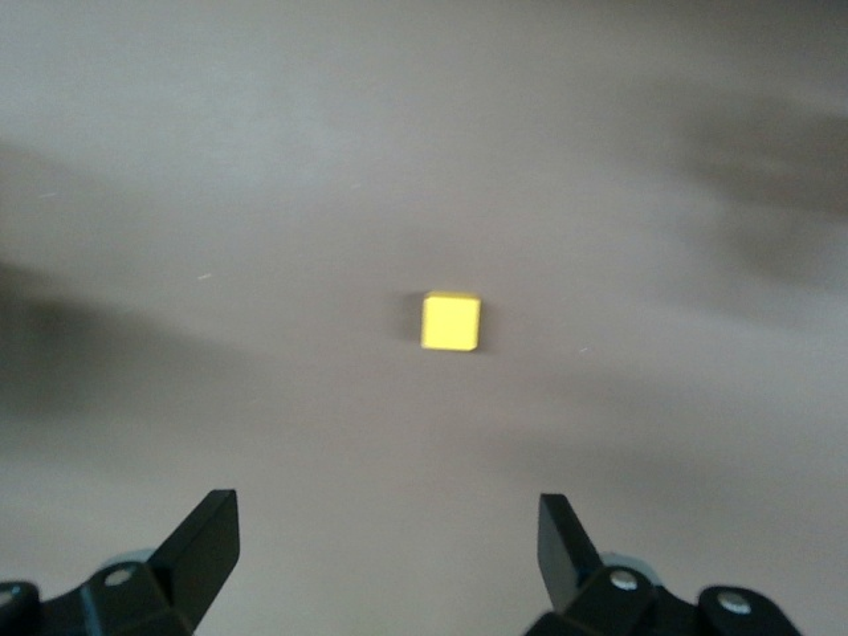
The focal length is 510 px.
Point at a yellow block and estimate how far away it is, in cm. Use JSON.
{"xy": [452, 314], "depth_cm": 50.9}
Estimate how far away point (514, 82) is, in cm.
49.4
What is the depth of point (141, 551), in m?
0.612
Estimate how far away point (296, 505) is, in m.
0.589
